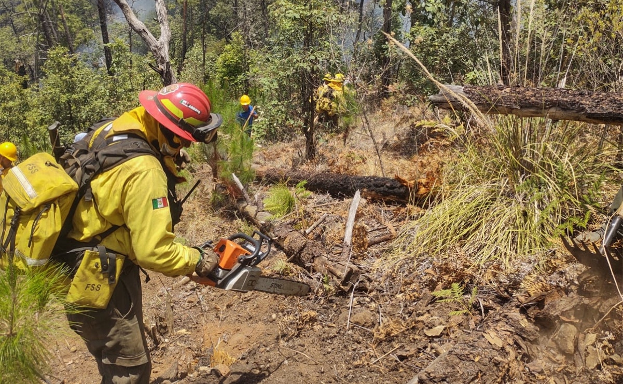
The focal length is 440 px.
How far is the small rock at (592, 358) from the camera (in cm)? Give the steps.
Edges: (592, 345), (592, 369)
True span ≈ 13.6 cm
Span in pixels = 369 - 345 = 24 px
Depth = focal length × true span / span in pixels = 440 × 13.6 / 24 = 249.3 cm
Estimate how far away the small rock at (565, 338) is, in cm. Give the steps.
Edges: (568, 323), (563, 352)
True span ≈ 18.5 cm
Span in pixels = √((568 - 563)² + (352 - 323)²) = 29 px
Depth = focal length × true span / span in pixels = 440 × 18.5 / 29 = 280.7 cm
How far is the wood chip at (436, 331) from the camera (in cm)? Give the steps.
Edges: (424, 333), (445, 326)
True span ≈ 15.3 cm
Span in pixels = √((445 - 424)² + (333 - 326)²) = 22 px
Depth = focal length × true span / span in pixels = 440 × 15.3 / 22 = 306.0 cm
